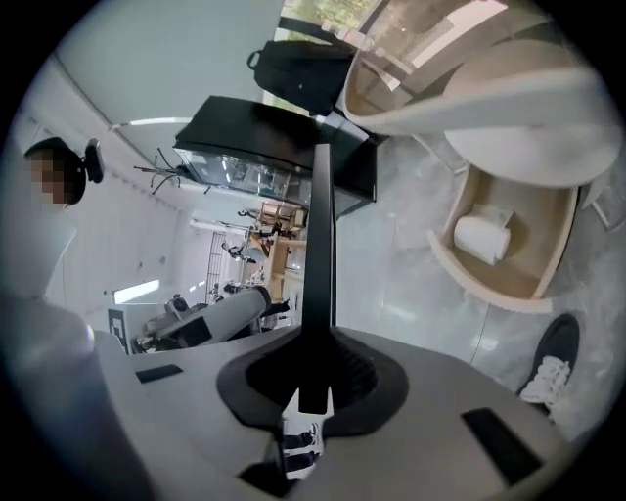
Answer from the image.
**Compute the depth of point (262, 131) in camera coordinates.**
0.613 m

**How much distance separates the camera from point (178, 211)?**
2.976 m

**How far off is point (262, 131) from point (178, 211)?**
4.060 m

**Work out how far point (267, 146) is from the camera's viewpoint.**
0.619 m

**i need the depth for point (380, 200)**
0.797 m

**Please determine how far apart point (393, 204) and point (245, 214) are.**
3.021 m

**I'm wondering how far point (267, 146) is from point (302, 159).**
0.187 m

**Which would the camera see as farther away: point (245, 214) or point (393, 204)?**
Point (245, 214)

